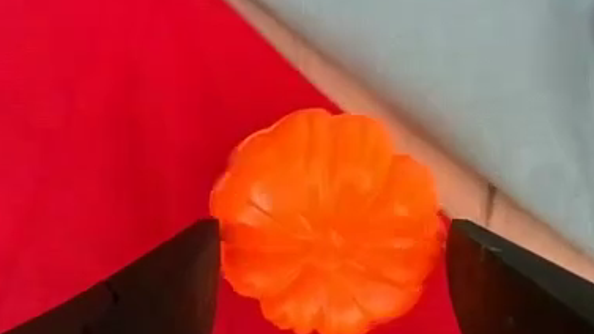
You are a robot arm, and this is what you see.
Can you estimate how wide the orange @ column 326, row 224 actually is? 48 millimetres.
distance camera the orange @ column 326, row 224 102 millimetres.
